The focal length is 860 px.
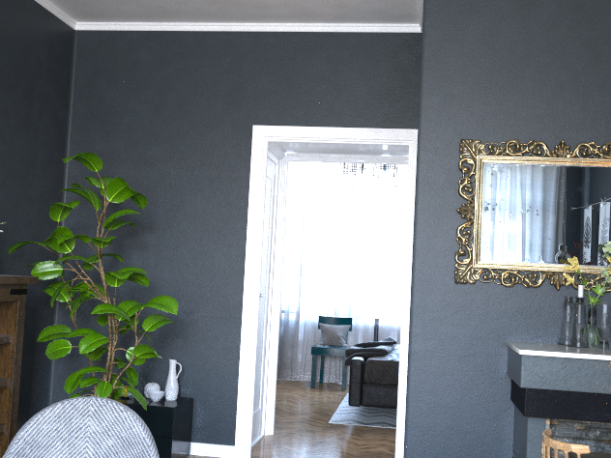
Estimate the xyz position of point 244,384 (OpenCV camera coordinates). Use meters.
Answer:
(-0.42, 1.05, 5.81)

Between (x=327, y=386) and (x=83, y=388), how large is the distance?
446 centimetres

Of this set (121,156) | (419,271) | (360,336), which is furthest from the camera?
(360,336)

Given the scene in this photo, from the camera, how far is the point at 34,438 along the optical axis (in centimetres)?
270

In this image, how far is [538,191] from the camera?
14.9ft

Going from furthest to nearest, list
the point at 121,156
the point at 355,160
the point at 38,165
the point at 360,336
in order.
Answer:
the point at 360,336
the point at 355,160
the point at 121,156
the point at 38,165

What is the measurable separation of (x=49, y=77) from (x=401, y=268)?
217 inches

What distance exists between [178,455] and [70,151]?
228 centimetres

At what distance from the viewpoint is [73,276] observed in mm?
6052

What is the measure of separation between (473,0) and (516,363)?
1.96m

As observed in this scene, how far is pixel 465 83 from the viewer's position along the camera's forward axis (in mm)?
4645

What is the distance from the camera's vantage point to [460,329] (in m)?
4.57

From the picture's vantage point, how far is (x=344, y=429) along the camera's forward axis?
7172 mm

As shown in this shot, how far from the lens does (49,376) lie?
6.01 m

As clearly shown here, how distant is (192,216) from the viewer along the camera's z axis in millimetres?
5968

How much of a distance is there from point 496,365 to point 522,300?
366 millimetres

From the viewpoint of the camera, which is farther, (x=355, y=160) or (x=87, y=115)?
(x=355, y=160)

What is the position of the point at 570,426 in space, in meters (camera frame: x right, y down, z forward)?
(1.35, 1.01, 4.42)

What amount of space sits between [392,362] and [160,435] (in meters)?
2.76

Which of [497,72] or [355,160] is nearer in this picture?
[497,72]

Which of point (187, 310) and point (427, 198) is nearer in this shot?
point (427, 198)

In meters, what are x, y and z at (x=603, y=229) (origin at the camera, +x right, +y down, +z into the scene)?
(1.54, 0.00, 4.48)

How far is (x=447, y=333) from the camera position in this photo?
180 inches
